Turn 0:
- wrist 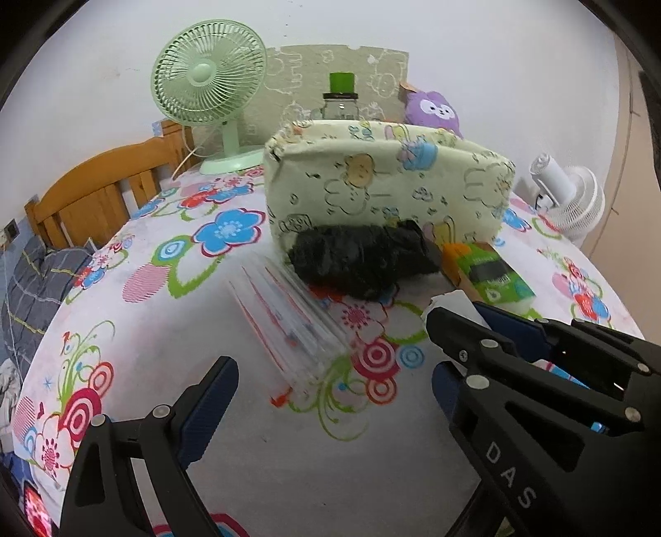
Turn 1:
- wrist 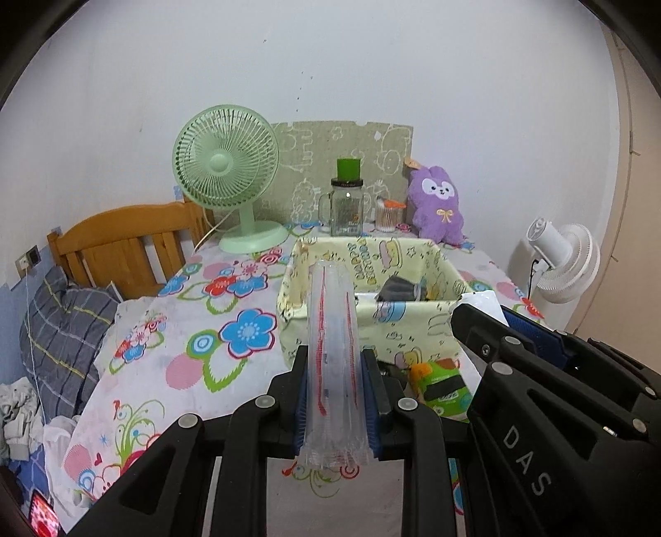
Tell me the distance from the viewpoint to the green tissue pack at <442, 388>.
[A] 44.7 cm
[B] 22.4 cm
B
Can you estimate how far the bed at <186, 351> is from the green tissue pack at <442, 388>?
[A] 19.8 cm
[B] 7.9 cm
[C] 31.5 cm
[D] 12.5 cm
C
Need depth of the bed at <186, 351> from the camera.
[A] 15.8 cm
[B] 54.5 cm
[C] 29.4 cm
C
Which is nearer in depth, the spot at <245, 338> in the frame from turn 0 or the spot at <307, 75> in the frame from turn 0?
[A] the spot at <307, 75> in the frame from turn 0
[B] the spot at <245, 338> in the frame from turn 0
B
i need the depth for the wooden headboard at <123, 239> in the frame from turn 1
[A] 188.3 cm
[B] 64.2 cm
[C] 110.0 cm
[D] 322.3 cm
B
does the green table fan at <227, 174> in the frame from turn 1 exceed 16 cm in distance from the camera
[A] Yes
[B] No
A
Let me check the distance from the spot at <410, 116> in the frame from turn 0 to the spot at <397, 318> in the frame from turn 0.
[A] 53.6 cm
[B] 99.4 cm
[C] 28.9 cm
A
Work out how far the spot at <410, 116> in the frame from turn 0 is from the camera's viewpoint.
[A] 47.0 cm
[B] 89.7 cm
A
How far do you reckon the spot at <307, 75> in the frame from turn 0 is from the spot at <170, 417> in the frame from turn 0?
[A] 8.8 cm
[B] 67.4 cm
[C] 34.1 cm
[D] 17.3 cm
B
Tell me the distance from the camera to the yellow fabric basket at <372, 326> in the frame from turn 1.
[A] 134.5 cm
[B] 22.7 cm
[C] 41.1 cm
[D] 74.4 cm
B
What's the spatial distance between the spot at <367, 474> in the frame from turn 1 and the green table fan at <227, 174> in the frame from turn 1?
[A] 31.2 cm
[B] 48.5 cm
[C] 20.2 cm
B
